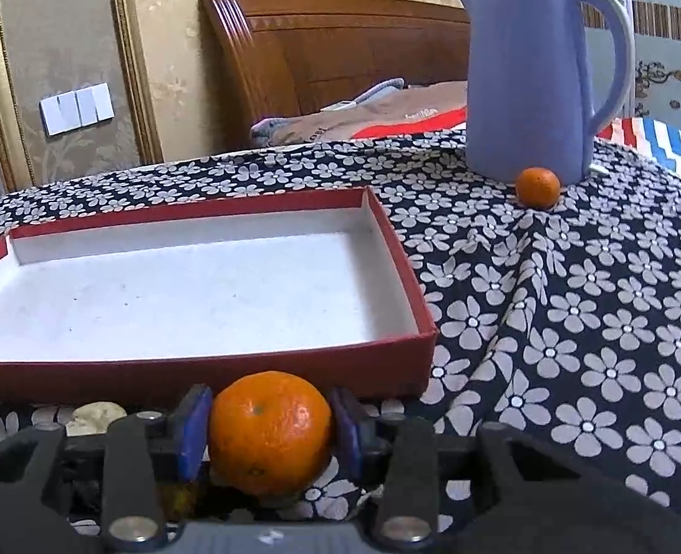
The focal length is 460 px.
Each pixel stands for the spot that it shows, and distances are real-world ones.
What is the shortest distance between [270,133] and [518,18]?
860 millimetres

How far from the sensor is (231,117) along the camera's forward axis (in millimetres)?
1246

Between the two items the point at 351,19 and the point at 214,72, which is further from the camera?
the point at 351,19

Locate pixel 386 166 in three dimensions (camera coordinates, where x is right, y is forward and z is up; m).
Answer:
(0.055, 0.533, 0.128)

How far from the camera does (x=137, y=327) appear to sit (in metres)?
0.258

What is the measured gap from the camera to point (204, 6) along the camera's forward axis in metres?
1.107

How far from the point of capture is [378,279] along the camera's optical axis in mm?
290

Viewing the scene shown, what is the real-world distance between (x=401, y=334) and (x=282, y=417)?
0.407 feet

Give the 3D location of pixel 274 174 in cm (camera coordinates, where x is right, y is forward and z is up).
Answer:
(-7.4, 51.6, 11.6)

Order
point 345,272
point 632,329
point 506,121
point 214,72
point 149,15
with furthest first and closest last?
point 214,72 → point 149,15 → point 506,121 → point 345,272 → point 632,329

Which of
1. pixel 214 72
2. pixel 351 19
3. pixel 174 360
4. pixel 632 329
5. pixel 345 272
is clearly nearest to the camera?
pixel 174 360

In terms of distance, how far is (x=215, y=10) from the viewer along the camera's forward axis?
109.6cm

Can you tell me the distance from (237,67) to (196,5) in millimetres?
238

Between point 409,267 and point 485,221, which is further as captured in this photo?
point 485,221

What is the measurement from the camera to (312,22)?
4.440ft

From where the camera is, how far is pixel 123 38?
0.938 meters

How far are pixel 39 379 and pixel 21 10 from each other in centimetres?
101.7

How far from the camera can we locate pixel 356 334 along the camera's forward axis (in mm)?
247

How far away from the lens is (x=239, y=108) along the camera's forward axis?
1.201 meters

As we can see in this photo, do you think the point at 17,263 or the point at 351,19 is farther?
the point at 351,19

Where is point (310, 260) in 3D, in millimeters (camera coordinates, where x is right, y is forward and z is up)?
(-21, 323, 12)

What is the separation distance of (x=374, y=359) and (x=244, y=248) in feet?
0.615

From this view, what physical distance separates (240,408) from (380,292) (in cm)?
16.6
